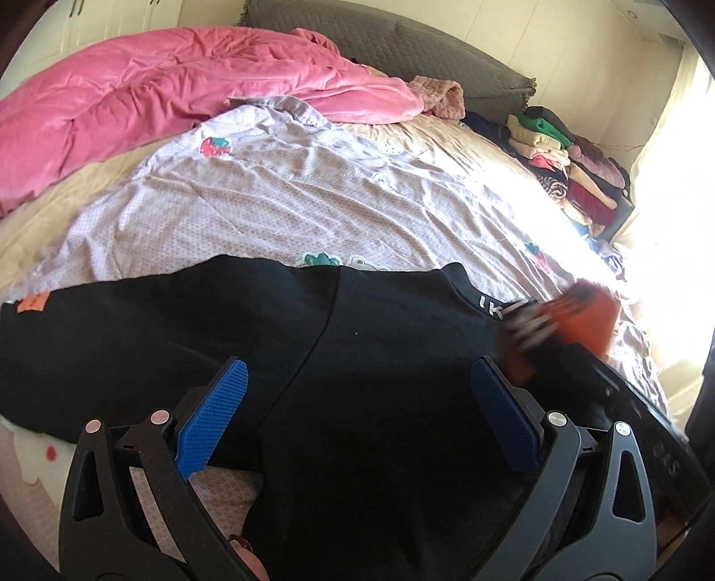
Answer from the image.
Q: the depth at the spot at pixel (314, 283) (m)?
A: 0.223 metres.
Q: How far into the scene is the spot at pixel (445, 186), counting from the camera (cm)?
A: 46.4 centimetres.
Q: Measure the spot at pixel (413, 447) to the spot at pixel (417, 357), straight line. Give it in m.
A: 0.071 metres.
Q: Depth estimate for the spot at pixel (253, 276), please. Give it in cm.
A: 18.5 centimetres.
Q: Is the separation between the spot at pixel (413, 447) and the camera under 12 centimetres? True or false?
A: False.
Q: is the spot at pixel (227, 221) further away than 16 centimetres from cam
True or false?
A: True.
